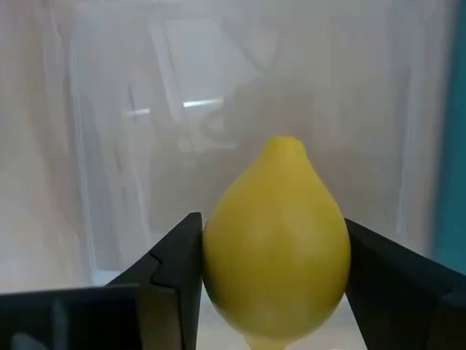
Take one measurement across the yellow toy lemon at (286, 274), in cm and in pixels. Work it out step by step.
Real size ≈ 4.6 cm
Opposite edges: (234, 182), (317, 327)
Size in the image = √((317 - 234)² + (327 - 182)²) = 167 px
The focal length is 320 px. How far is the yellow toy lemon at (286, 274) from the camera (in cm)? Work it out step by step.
Depth = focal length × real size / size in the image = 320 × 4.6 / 167 = 8.8 cm
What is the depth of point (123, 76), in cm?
11.4
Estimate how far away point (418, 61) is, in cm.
10.6
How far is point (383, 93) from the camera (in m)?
0.11
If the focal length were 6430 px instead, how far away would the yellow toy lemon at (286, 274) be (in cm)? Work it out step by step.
Depth = focal length × real size / size in the image = 6430 × 4.6 / 167 = 177.1 cm
